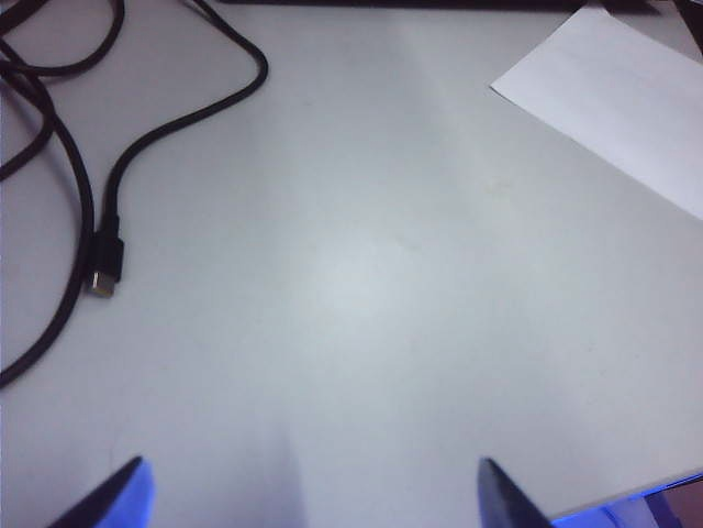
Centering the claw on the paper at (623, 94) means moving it 189 mm right and 14 mm up.
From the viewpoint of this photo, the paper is 350 mm away.
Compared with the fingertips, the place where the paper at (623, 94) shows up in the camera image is higher.
